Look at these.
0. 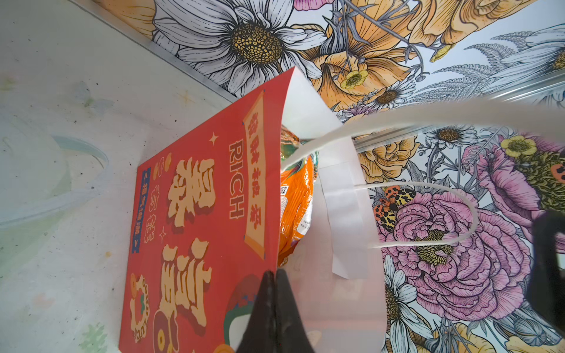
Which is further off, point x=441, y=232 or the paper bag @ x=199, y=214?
Point x=441, y=232

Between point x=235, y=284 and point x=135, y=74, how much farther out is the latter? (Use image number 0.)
197 mm

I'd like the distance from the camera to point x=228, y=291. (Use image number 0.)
125 mm

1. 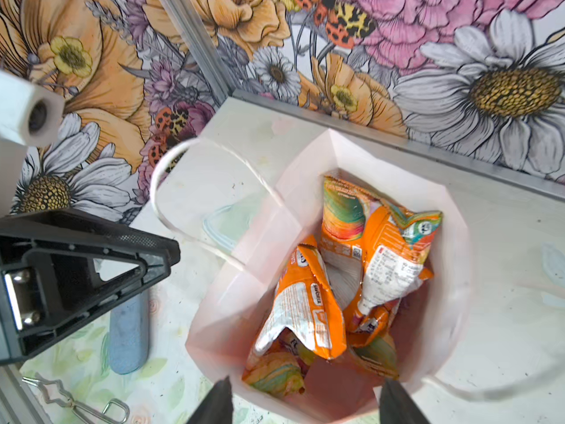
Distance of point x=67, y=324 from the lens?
170 mm

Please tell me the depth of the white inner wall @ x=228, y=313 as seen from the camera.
255 mm

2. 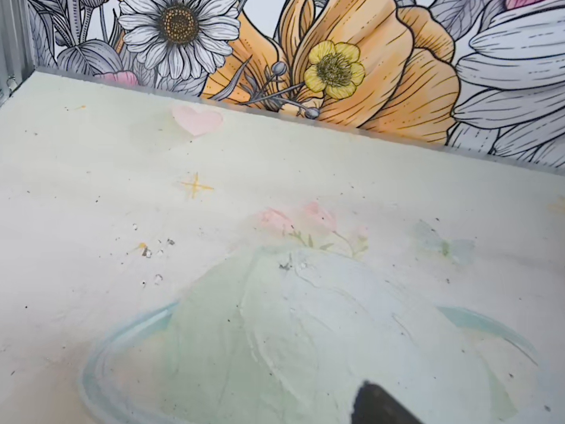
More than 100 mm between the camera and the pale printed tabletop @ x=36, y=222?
Yes

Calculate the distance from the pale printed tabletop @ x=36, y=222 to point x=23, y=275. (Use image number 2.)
44 mm

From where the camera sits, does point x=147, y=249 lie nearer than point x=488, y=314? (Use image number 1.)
Yes

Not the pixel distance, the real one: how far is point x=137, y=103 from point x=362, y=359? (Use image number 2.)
287 mm

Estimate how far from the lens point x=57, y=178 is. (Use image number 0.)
223 mm

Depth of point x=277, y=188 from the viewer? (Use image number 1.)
266 mm

